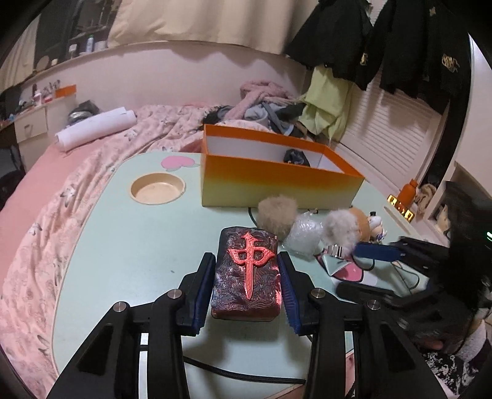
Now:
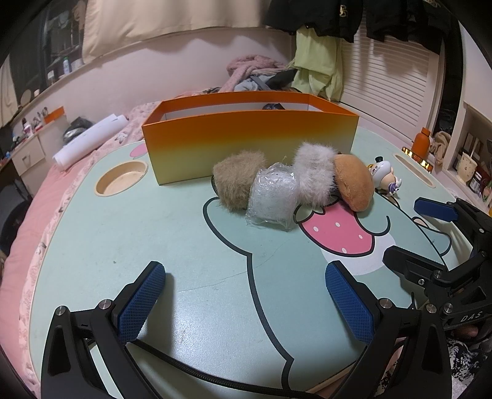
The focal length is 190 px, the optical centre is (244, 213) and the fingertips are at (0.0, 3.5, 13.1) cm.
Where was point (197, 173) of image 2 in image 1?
[237, 203]
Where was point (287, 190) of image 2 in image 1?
[317, 234]
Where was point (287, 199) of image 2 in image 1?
[315, 240]
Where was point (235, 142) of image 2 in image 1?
[272, 184]
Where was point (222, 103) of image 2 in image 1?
[255, 140]
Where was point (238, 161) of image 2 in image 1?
[279, 204]
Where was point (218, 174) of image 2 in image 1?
[265, 212]
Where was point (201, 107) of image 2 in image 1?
[237, 139]
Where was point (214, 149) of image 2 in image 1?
[256, 187]
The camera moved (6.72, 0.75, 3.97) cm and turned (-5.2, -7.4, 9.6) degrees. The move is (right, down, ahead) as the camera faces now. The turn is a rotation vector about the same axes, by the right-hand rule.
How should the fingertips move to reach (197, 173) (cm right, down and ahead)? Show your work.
Same point in image 1: (237, 203)
Lens distortion: small
Corrected for the turn = (237, 203) rotated by (5.2, 7.4, -9.6) degrees = (258, 185)
Shift in x = 258 - 197 = 61 px
Pixels from centre = 258 - 244 = 14 px
Depth = (focal length · move right - pixels from centre · move ahead) / shift = (190 · 6.72 - 14 · 3.97) / 61 = (1276.8 - 55.58) / 61 = 1221.22 / 61 = 20.0 cm
Right of the camera ≈ -5.1 cm
Down from the camera ≈ -4.3 cm
From the fingertips = (right, down, depth) - fingertips = (-5.1, -4.3, 20.0) - (0.0, 3.5, 13.1) = (-5.1, -7.8, 6.9) cm
Would closing now pinch that exact spot? no
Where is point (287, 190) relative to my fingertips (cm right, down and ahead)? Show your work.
Same point in image 1: (317, 234)
Lens distortion: too large to triangulate
Estimated depth ≈ 13.0 cm
Right of the camera = (x - centre x) · depth / focal length = (287 - 244) · 13.0 / 190 = 2.9 cm
Down from the camera = (y - centre y) · depth / focal length = (190 - 213) · 13.0 / 190 = -1.6 cm
From the fingertips = (right, down, depth) - fingertips = (2.9, -1.6, 13.0) - (0.0, 3.5, 13.1) = (2.9, -5.1, -0.1) cm
Would closing now pinch that exact spot? no
